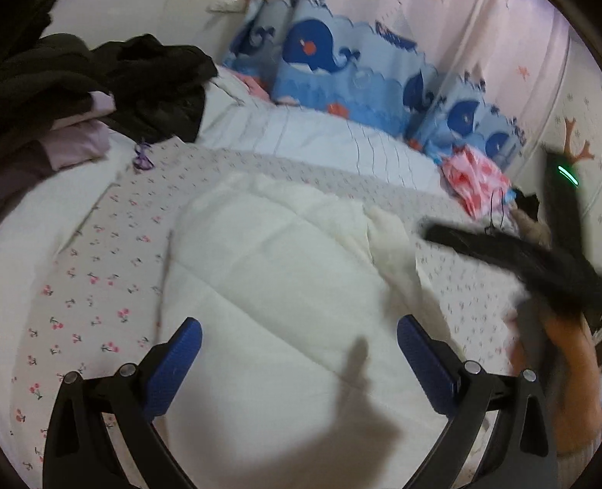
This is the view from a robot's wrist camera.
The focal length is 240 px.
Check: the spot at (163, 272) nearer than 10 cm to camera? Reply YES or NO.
NO.
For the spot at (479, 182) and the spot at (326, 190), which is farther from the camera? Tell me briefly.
the spot at (479, 182)
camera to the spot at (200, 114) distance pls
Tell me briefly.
Maybe 51.2 cm.
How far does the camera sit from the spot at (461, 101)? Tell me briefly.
69.9 cm, roughly.
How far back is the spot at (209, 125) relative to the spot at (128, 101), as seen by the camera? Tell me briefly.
Just about 21.3 cm.
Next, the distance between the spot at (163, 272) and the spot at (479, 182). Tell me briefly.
They're about 104.6 cm apart.
